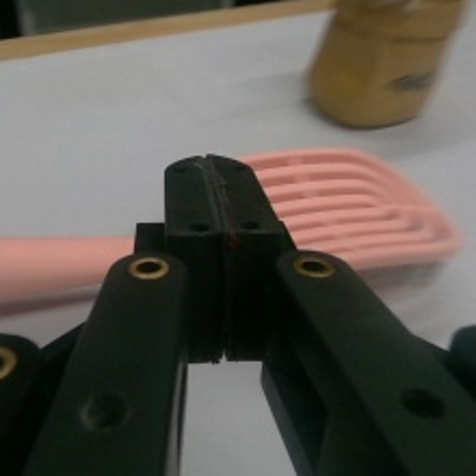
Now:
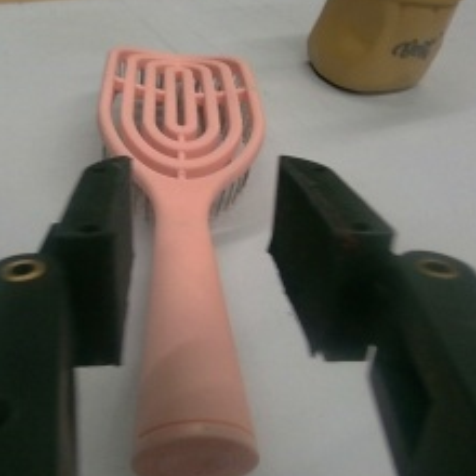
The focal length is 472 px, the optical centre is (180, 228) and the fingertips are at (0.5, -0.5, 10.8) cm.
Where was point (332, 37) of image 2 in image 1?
[327, 75]
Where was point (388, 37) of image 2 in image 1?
[382, 74]
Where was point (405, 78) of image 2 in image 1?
[403, 112]
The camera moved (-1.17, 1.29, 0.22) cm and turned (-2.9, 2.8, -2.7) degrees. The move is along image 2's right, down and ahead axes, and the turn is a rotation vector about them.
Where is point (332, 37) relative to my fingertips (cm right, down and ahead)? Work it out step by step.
In image 1: (327, 75)
Lens distortion: small
With the camera's turn undone = (327, 75) rotated by (2.9, -2.8, 2.7) degrees = (312, 57)
Disparity in x = 312 − 332 = -20 px
Pixels from centre = 312 − 180 = 132 px
Depth = (focal length × move right − pixels from centre × move ahead) / disparity = (472 × (-1.17) − 132 × 0.22) / (-20) = (-552.24 − 29.04) / (-20) = -581.28 / (-20) = 29.1 cm
Right of the camera = (x − centre x) × depth / focal length = (332 − 180) × 29.1 / 472 = 9.4 cm
Down from the camera = (y − centre y) × depth / focal length = (37 − 228) × 29.1 / 472 = -11.8 cm
From the fingertips = (right, down, depth) − fingertips = (9.4, -11.8, 29.1) − (0.5, -0.5, 10.8) = (8.9, -11.3, 18.3) cm
Between the fingers? no
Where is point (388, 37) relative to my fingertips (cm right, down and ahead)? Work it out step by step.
In image 1: (382, 74)
Lens distortion: small
With the camera's turn undone = (382, 74) rotated by (2.9, -2.8, 2.7) degrees = (366, 60)
Disparity in y = 60 − 37 = 23 px
Pixels from centre = 60 − 228 = -168 px
Depth = (focal length × move down − pixels from centre × move ahead) / disparity = (472 × 1.29 − (-168) × 0.22) / 23 = (608.88 − (-36.96)) / 23 = 645.84 / 23 = 28.1 cm
Right of the camera ≈ 12.5 cm
Down from the camera ≈ -11.5 cm
From the fingertips = (right, down, depth) − fingertips = (12.5, -11.5, 28.1) − (0.5, -0.5, 10.8) = (12.0, -11.0, 17.3) cm
Between the fingers? no
